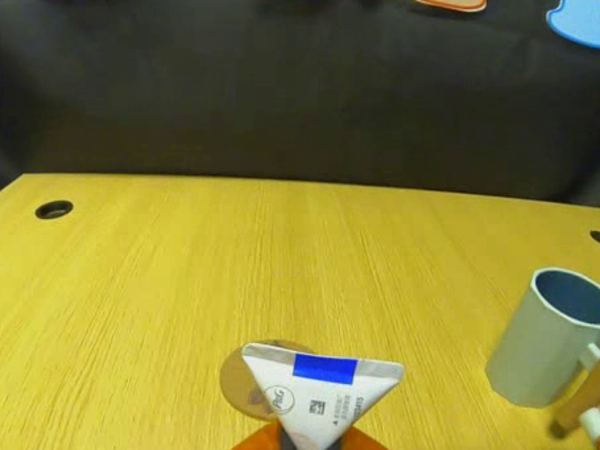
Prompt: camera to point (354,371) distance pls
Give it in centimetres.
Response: approximately 12.4 cm

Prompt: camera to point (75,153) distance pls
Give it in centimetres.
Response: approximately 57.3 cm

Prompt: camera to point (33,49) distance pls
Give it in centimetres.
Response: approximately 46.9 cm

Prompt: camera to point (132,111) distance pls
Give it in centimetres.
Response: approximately 55.7 cm

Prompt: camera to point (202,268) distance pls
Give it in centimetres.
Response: approximately 39.1 cm

